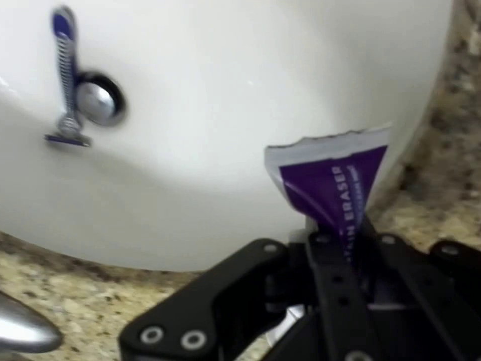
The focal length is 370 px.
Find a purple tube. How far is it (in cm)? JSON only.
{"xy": [334, 185], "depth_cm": 12.8}
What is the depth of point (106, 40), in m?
0.290
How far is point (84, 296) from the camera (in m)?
0.255
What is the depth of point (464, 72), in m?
0.142
